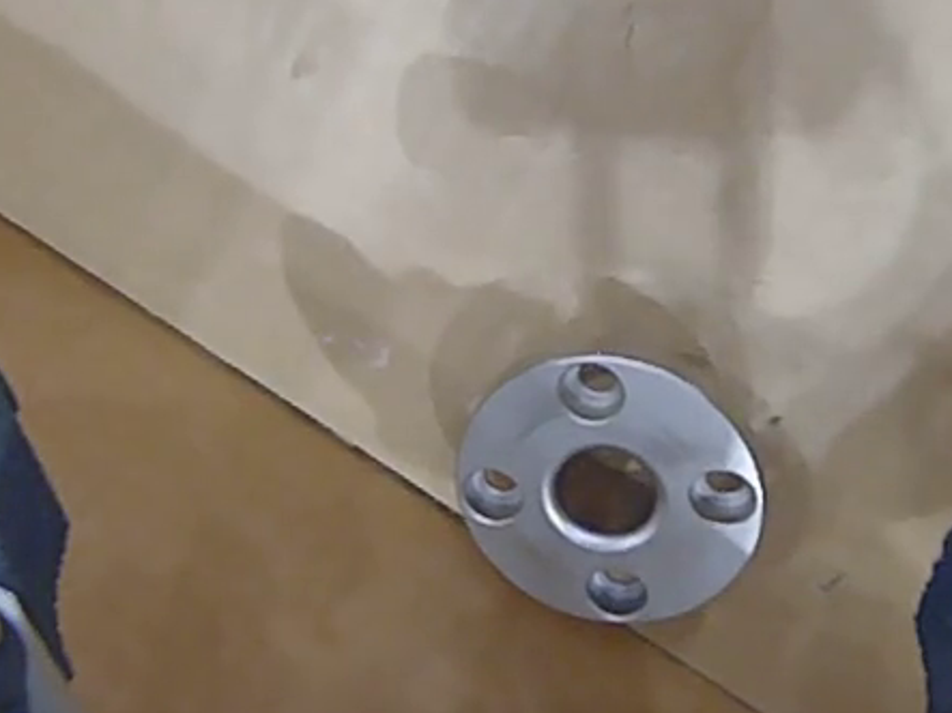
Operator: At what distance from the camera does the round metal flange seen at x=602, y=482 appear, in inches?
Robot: 7.8
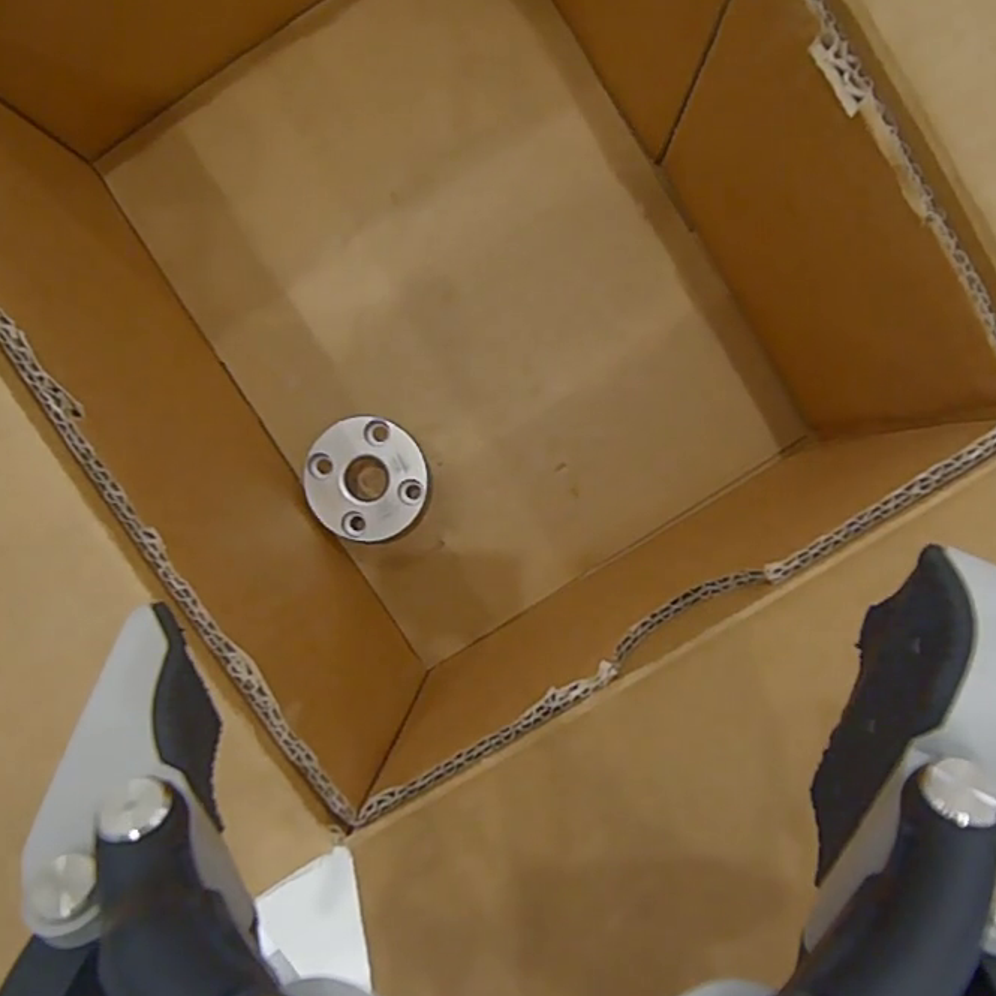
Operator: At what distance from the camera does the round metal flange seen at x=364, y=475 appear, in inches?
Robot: 12.9
